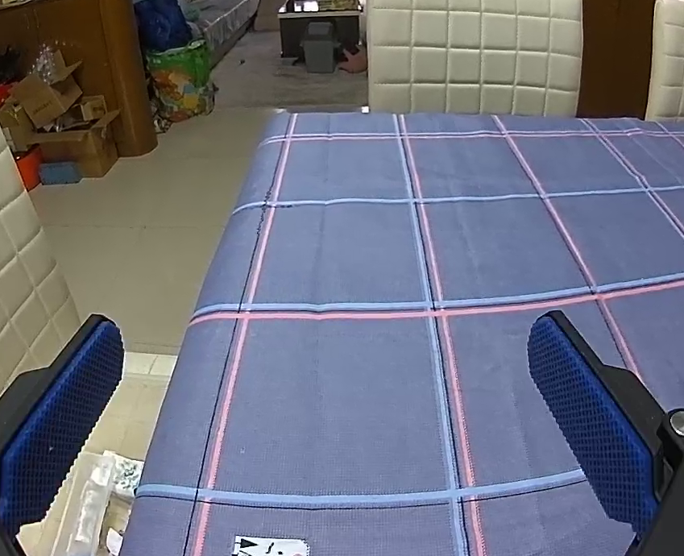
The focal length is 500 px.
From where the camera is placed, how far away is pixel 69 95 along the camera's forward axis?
6.396 feet

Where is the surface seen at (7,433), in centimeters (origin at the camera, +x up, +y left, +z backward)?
(-3.2, 6.0, -7.3)

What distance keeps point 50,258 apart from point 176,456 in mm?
463

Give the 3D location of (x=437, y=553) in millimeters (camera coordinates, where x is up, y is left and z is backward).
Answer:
(-162, -55, -253)

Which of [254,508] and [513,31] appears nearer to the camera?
[254,508]

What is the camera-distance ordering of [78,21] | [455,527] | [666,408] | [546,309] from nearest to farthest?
[455,527]
[666,408]
[546,309]
[78,21]

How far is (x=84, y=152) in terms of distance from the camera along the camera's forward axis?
206.0 centimetres

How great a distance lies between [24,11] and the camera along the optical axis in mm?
1781

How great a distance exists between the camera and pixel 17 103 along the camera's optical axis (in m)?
1.843

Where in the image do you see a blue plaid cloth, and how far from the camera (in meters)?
[488, 249], 0.466 meters

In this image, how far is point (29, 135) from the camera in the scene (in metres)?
1.956

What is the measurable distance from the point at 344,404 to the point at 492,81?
67.7 cm

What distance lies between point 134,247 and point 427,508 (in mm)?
1690

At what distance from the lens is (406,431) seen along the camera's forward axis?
0.321m

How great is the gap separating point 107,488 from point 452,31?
0.860 m

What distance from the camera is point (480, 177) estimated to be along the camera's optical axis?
56.8 cm

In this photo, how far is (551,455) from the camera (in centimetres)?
29.6

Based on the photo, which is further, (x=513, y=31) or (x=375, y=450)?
(x=513, y=31)
